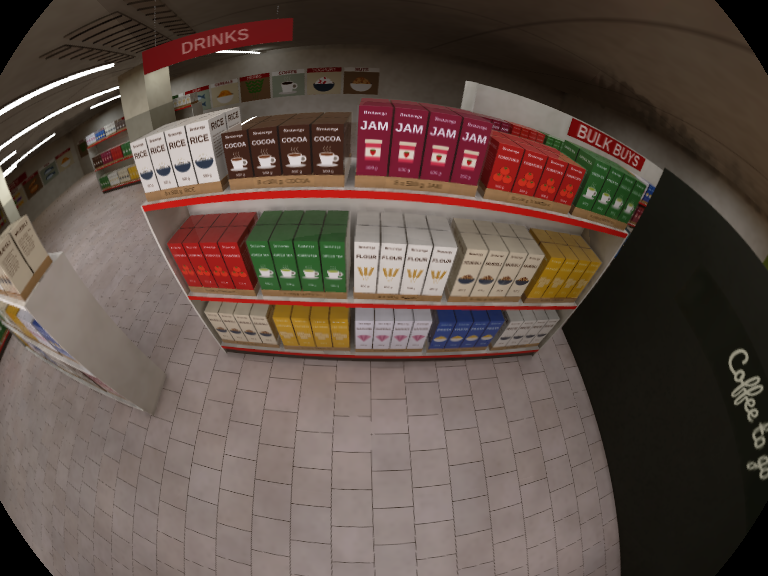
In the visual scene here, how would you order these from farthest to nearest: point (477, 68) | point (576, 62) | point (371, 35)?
point (477, 68)
point (371, 35)
point (576, 62)

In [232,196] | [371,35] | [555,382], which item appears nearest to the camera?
[232,196]

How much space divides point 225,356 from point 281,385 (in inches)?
26.43

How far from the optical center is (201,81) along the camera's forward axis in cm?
657.9

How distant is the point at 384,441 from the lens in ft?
5.99

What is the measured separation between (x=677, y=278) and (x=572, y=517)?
2187 millimetres

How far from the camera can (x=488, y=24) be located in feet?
7.37

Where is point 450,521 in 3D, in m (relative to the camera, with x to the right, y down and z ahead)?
(0.493, 1.731, 1.377)

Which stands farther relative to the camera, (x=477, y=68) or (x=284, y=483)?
(x=477, y=68)

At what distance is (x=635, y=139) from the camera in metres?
4.61

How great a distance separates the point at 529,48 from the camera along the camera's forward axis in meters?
2.85

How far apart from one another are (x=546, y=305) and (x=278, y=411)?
91.33 inches

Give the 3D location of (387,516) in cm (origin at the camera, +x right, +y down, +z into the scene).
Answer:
(2.5, 164.6, 140.6)

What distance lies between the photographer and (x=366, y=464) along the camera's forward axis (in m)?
1.69

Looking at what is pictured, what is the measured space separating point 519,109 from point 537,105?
1.096 ft

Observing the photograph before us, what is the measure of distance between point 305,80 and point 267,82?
153.6 cm

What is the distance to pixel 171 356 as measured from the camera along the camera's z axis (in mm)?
2050

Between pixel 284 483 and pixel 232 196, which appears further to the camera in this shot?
pixel 284 483

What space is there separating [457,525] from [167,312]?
3609 millimetres

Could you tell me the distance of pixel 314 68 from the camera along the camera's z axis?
715.4 cm

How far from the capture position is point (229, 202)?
150.9 centimetres

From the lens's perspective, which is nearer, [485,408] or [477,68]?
[485,408]

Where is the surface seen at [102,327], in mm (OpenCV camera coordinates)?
(-2085, 293, 1140)
